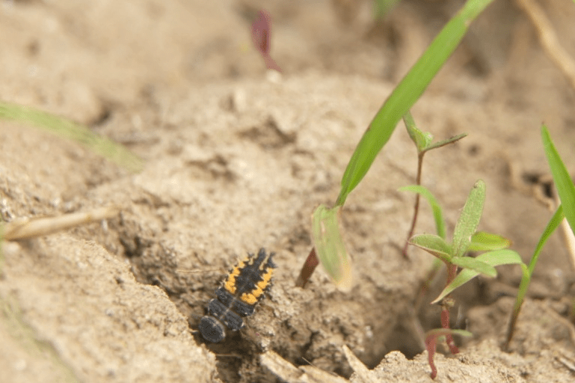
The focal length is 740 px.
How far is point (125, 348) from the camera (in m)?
0.065
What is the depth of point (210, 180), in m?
0.088
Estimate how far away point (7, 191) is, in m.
0.078
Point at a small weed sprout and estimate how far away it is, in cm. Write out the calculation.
Pixel: (460, 260)
Endpoints: (434, 378), (479, 180)
Apparent size = √((479 − 434)² + (378 − 180)²) = 203 px
True size ≈ 2.0 cm
Distance from the camera = focal length × true size ÷ apparent size = 740 × 2.0 ÷ 203 = 7.3 cm
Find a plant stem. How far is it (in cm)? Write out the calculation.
Pixel: (416, 201)
Endpoints: (405, 256), (422, 151)
Apparent size = √((422 − 405)² + (256 − 151)²) = 106 px
True size ≈ 1.1 cm
Distance from the camera = focal length × true size ÷ apparent size = 740 × 1.1 ÷ 106 = 7.7 cm
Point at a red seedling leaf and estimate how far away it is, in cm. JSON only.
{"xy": [264, 38], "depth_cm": 9.9}
